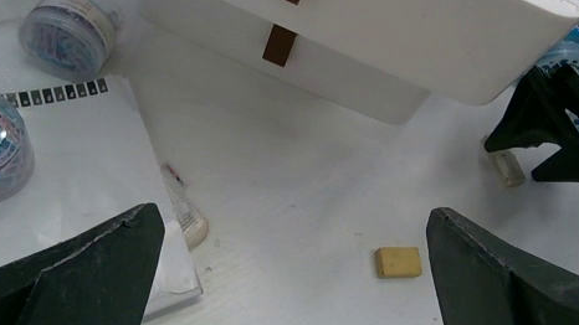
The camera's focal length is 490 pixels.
How far must the end effector move forward until its tips are level with the small yellow block at 398,262 (inches)? Leave out the unit. Answer: 3.8
Test item: indicate whether the small yellow block at 398,262 is located left or right of the gripper. Answer: right
